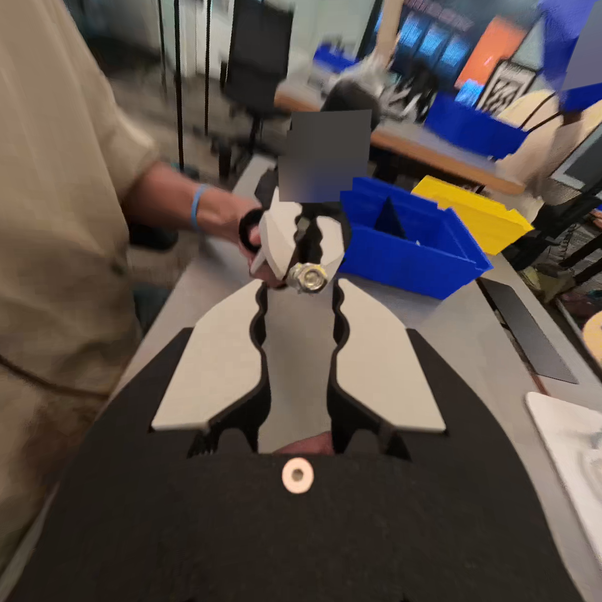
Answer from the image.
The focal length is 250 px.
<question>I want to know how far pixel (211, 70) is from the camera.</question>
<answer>388.2 cm</answer>
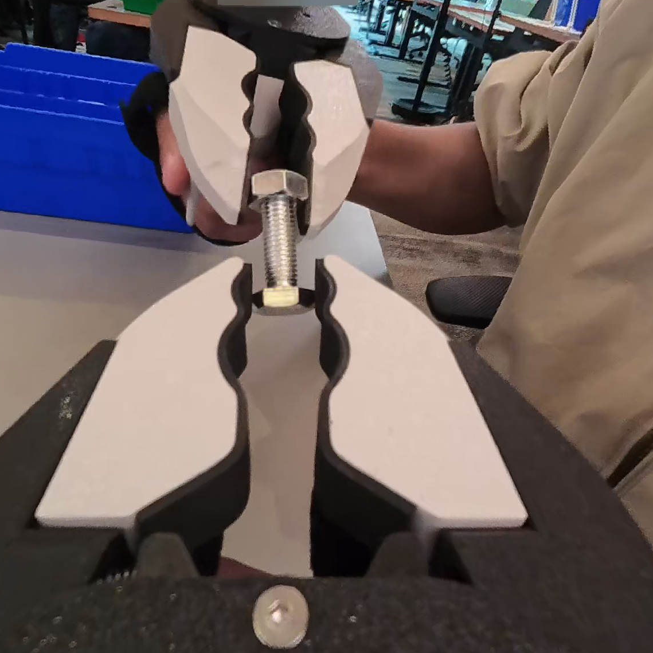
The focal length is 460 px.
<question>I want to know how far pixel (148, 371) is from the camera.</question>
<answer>8.4 cm</answer>
